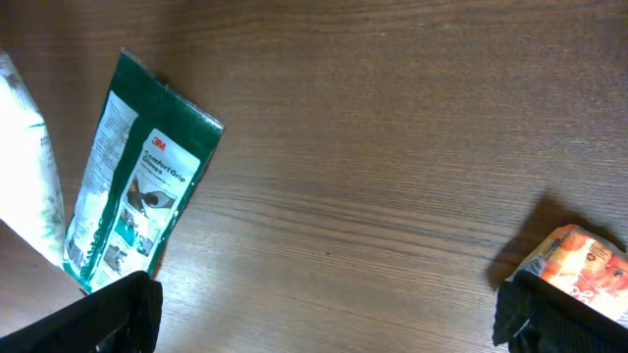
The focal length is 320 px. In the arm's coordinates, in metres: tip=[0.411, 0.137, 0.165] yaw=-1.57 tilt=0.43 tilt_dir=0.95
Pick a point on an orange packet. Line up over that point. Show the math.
Orange packet: pixel (579, 263)
Where the gripper would land: (387, 182)
Offset right in the picture ~ 0.122 m
Offset up in the picture ~ -0.036 m
Picture right, in the arm's axes = (cos(yaw), sin(yaw)) = (cos(-1.57), sin(-1.57)) = (0.001, -1.000)
Picture up, in the arm's axes = (-sin(yaw), cos(yaw)) = (1.000, 0.001)
Move = offset right * picture right + offset up * picture up = 0.122 * (0.001, -1.000) + (-0.036) * (1.000, 0.001) = (-0.036, -0.122) m
Goal = tip + move = (0.411, 0.137) + (-0.036, -0.122) = (0.375, 0.015) m
Distance to move = sqrt((-0.036)**2 + (-0.122)**2) = 0.127 m
Lined up already (within 0.02 m)? 0.127 >= 0.02, so no
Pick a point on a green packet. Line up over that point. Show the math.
Green packet: pixel (158, 135)
Where the gripper would land: (387, 182)
Offset right in the picture ~ -0.224 m
Offset up in the picture ~ 0.032 m
Picture right, in the arm's axes = (cos(yaw), sin(yaw)) = (cos(-1.57), sin(-1.57)) = (0.001, -1.000)
Picture up, in the arm's axes = (-sin(yaw), cos(yaw)) = (1.000, 0.001)
Move = offset right * picture right + offset up * picture up = -0.224 * (0.001, -1.000) + 0.032 * (1.000, 0.001) = (0.032, 0.224) m
Goal = tip + move = (0.411, 0.137) + (0.032, 0.224) = (0.443, 0.361) m
Distance to move = sqrt(0.032**2 + 0.224**2) = 0.226 m
Lined up already (within 0.02 m)? 0.226 >= 0.02, so no
